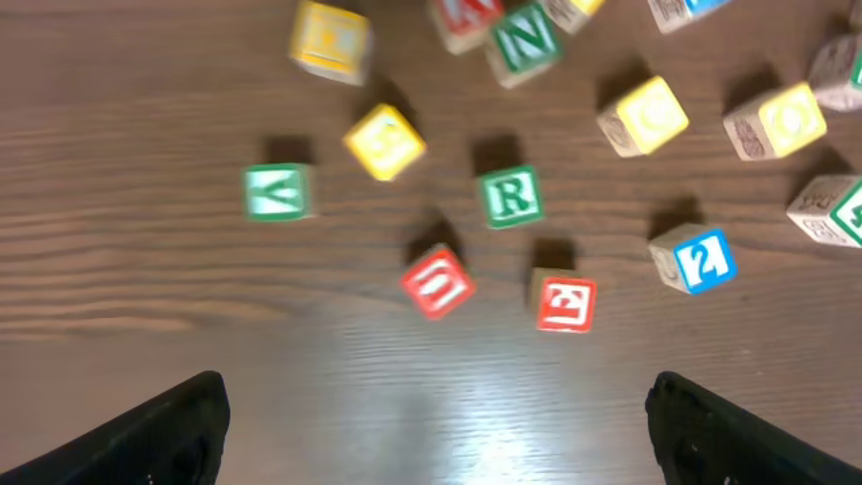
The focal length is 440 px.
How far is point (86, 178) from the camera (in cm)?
26.3
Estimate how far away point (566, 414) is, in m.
0.28
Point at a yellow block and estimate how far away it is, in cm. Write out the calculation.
Position in the image: (651, 112)
Opposite edges: (635, 89), (668, 139)
Span in the image = sqrt((668 - 635)^2 + (139 - 89)^2) = 60 px
Physical span ≈ 3.2 cm
Distance from the camera = focal length * physical span / span in the image = 440 * 3.2 / 60 = 23.5 cm
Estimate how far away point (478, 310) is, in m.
0.28
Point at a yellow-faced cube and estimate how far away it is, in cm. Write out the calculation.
Position in the image: (384, 142)
Opposite edges: (364, 119), (405, 166)
Span in the image = sqrt((405 - 364)^2 + (166 - 119)^2) = 62 px
Physical span ≈ 3.2 cm
Distance from the camera = focal length * physical span / span in the image = 440 * 3.2 / 62 = 22.7 cm
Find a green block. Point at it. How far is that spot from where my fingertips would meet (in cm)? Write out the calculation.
Where the fingertips would meet: pixel (430, 398), depth ≈ 9.5 cm
Green block: pixel (509, 189), depth ≈ 23.6 cm
Forward = object depth - fingertip depth = 23.6 - 9.5 = 14.1 cm
Right of the fingertips ≈ 4.1 cm
Down from the fingertips ≈ -6.3 cm
Straight-line distance = sqrt(forward^2 + right^2 + down^2) = sqrt(14.1^2 + 4.1^2 + (-6.3)^2) = 16.0 cm
